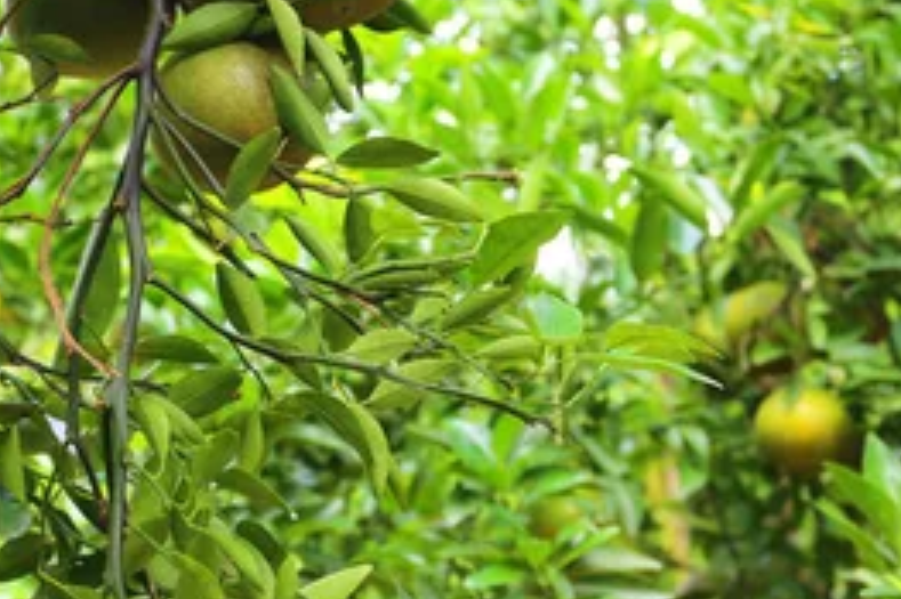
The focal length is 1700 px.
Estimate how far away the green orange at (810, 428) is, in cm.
118.2
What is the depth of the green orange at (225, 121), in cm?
51.2
